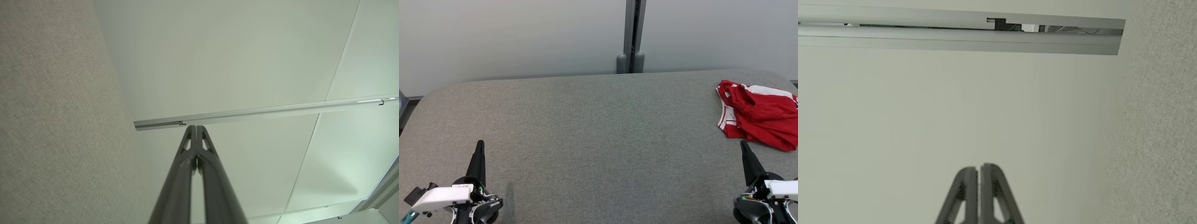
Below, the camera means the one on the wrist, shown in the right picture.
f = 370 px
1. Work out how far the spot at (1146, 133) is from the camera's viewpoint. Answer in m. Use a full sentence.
From the viewpoint of this photo, the spot at (1146, 133) is 0.301 metres away.
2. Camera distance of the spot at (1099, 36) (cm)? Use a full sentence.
Along the camera's viewing axis, the spot at (1099, 36) is 70.2 centimetres out.
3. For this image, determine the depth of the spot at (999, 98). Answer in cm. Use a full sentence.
The camera is separated from the spot at (999, 98) by 73.4 centimetres.
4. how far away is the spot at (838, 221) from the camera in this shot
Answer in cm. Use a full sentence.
The spot at (838, 221) is at a depth of 83.8 centimetres.
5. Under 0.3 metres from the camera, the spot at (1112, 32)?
No.
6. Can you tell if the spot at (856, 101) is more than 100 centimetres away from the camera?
No.
